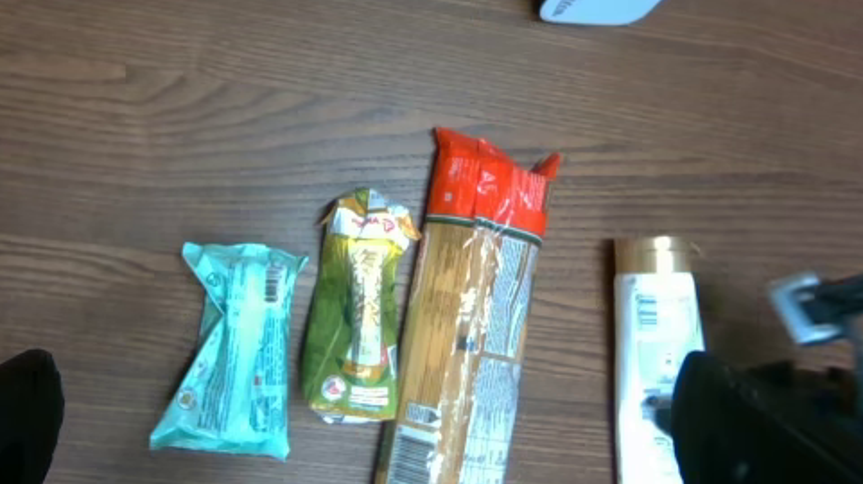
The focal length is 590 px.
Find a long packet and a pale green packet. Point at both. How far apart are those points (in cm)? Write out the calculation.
Long packet: at (445, 449), depth ≈ 34.9 cm
Pale green packet: at (225, 416), depth ≈ 33.9 cm
Difference in the image plane ≈ 13.2 cm
Depth difference = 34.9 - 33.9 = 1.0 cm
Total distance = √(difference in the image plane² + depth difference²) = √(13.2² + 1.0²) = 13.2 cm
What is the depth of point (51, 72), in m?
0.392
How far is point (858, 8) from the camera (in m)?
0.520
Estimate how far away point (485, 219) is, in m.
0.379
